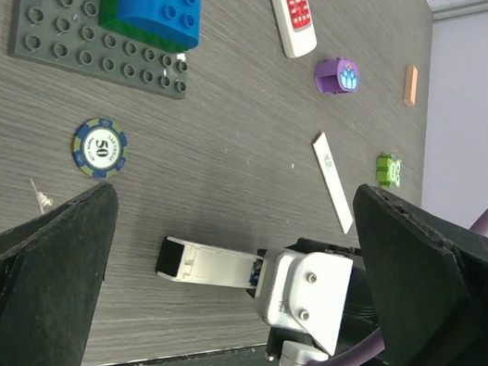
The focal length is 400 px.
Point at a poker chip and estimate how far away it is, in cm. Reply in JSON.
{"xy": [98, 140], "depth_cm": 26.6}
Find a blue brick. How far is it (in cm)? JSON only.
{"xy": [158, 6], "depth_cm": 25.1}
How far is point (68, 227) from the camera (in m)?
0.107
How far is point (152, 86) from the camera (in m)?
0.293
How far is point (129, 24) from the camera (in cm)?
25.5
